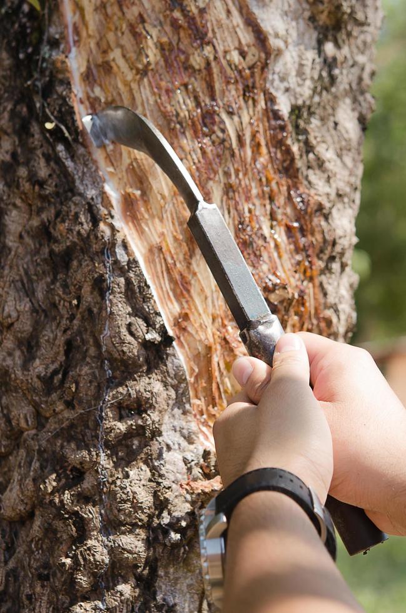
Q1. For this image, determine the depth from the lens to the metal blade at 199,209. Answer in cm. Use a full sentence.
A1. From where the picture was taken, the metal blade at 199,209 is about 55 centimetres away.

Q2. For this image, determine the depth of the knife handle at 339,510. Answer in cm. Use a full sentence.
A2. From where the picture was taken, the knife handle at 339,510 is about 52 centimetres away.

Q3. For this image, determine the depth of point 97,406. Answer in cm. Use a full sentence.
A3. From where the picture was taken, point 97,406 is about 57 centimetres away.

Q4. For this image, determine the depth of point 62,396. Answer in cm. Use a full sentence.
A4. From where the picture was taken, point 62,396 is about 57 centimetres away.

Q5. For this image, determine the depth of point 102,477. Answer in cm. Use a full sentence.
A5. From where the picture was taken, point 102,477 is about 56 centimetres away.

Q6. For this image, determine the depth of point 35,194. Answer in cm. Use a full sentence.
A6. From where the picture was taken, point 35,194 is about 61 centimetres away.

